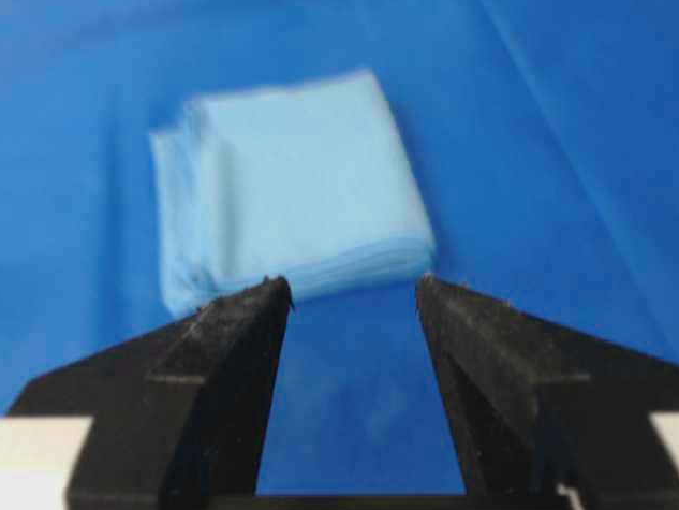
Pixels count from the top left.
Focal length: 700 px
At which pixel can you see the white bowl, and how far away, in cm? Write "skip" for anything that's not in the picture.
skip
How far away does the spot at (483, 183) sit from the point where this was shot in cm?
40.5 cm, roughly.
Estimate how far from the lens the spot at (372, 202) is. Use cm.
About 39.6 cm.
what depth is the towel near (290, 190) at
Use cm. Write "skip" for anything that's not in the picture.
40.4 cm from the camera.
